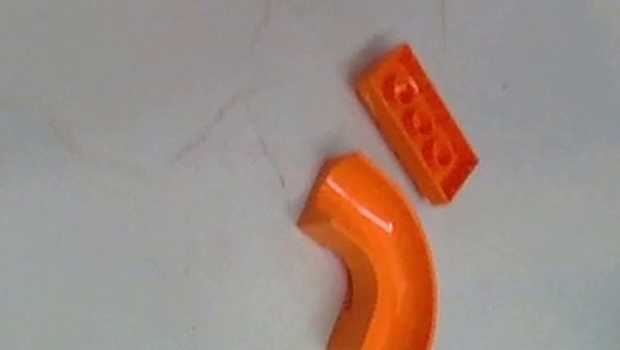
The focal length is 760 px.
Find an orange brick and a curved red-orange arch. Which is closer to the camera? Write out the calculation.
Orange brick: pixel (396, 89), depth ≈ 31.3 cm
Curved red-orange arch: pixel (357, 214), depth ≈ 27.9 cm
Depths: 27.9 < 31.3
Closer: curved red-orange arch
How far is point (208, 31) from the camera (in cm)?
27.5
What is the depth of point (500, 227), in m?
0.351
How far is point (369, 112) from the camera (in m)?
0.317
